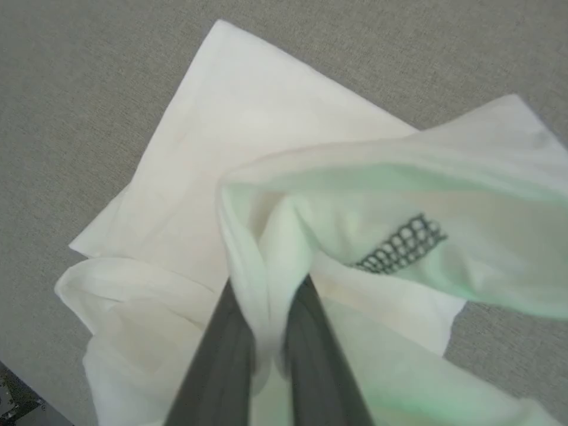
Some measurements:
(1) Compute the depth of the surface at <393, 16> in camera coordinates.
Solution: 7.6 inches.
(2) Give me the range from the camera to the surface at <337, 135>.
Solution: 7.0 inches.
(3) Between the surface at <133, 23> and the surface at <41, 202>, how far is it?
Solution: 5.6 inches.
